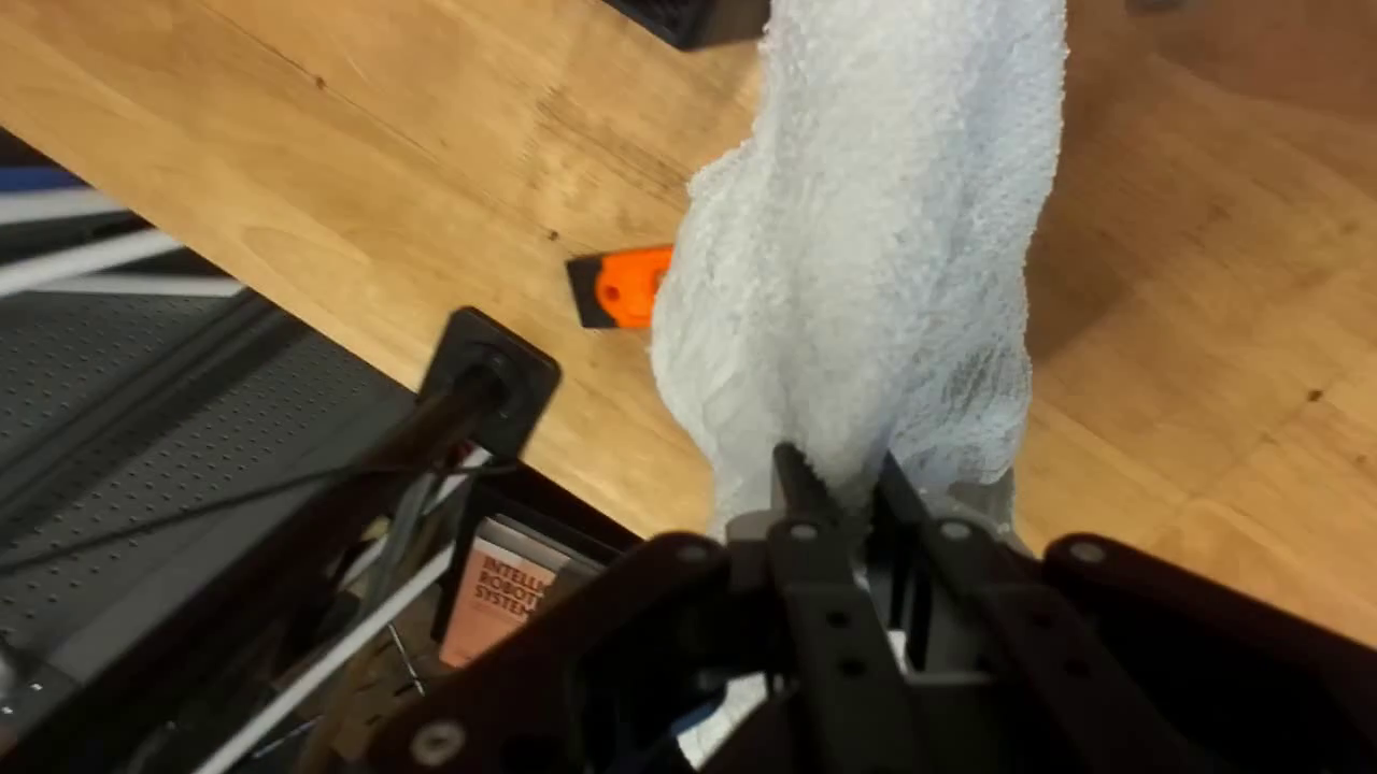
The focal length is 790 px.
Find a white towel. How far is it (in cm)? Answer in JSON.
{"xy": [843, 304], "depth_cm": 14.8}
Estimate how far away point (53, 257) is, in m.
0.949
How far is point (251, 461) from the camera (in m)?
1.062
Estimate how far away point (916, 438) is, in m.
0.162
